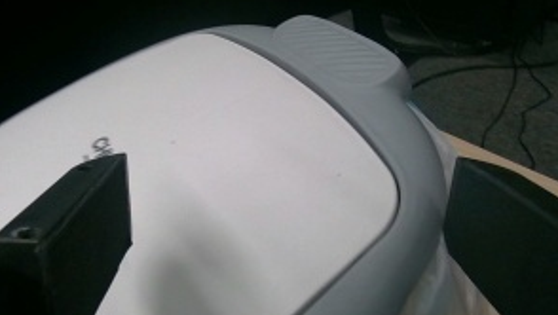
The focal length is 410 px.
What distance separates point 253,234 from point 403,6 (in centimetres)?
164.6

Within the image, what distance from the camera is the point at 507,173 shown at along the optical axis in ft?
0.297

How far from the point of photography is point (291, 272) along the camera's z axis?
0.124 meters

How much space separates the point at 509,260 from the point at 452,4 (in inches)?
64.28

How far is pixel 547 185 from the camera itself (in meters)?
0.387

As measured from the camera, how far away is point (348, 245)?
0.128 m

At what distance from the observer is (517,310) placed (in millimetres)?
81

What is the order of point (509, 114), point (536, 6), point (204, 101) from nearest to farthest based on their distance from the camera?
1. point (204, 101)
2. point (509, 114)
3. point (536, 6)

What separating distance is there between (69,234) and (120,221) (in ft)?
0.072

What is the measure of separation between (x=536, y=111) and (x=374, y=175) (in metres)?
1.457

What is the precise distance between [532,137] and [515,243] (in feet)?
4.659

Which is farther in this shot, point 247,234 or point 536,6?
point 536,6

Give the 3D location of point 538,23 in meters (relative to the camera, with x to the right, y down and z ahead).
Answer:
(0.974, -0.507, 1.616)

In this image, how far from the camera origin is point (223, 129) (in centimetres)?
17.8

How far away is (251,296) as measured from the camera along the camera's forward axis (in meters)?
0.120

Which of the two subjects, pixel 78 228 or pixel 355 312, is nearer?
pixel 78 228

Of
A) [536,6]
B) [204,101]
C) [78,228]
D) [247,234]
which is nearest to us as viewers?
[78,228]

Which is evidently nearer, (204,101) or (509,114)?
(204,101)

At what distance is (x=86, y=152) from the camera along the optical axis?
0.598ft

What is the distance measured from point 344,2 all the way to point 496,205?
5.959ft

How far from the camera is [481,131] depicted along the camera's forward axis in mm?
1369

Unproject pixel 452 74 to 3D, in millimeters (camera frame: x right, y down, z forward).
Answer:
(643, -309, 1581)

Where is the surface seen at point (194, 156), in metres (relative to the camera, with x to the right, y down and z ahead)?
(-0.036, 0.000, 0.172)
